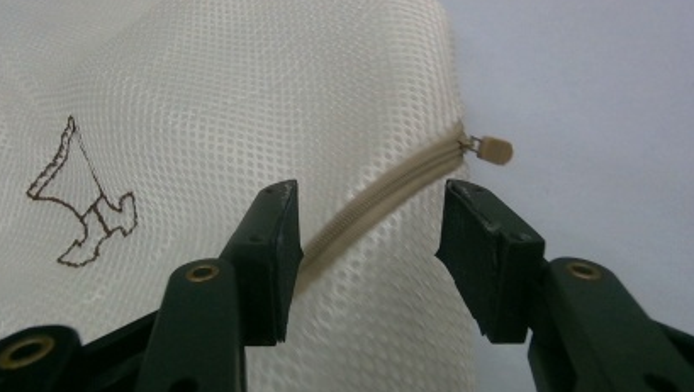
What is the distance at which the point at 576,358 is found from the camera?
0.05 m

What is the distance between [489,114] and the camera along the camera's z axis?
19.8 centimetres

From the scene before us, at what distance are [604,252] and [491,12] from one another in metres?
0.17

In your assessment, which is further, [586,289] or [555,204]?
[555,204]

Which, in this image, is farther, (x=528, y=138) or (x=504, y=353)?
(x=528, y=138)

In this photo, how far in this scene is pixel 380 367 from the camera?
4.22 inches

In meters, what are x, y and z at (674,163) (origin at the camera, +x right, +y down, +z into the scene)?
(0.151, -0.015, 0.168)

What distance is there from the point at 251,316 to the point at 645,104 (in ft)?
0.72

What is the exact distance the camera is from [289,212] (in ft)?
0.29

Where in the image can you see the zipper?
(377, 206)

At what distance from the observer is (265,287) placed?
0.235 feet

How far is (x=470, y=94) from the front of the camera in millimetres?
207

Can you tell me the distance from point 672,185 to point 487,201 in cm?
13.5

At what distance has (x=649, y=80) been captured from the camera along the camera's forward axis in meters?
0.19

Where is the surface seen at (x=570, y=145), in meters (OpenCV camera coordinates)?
(0.111, -0.025, 0.181)

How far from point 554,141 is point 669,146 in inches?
2.00

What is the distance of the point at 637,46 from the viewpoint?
20.7 cm

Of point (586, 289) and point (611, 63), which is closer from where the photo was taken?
point (586, 289)
